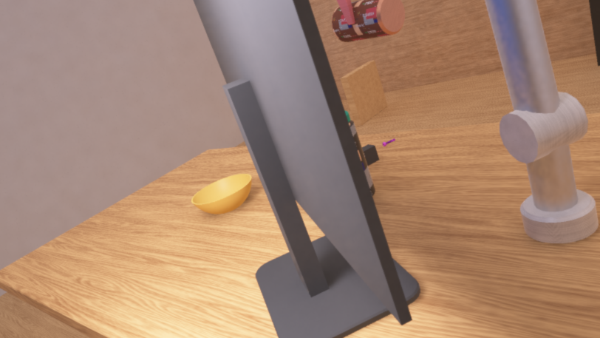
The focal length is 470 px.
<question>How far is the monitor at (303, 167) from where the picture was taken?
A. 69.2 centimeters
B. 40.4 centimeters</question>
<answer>B.</answer>
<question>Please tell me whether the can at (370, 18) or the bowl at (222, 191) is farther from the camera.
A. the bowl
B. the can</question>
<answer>A.</answer>
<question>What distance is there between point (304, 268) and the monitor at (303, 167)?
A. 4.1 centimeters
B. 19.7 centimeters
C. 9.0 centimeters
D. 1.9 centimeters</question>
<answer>B.</answer>
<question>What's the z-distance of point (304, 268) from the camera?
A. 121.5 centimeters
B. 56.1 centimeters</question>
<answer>B.</answer>
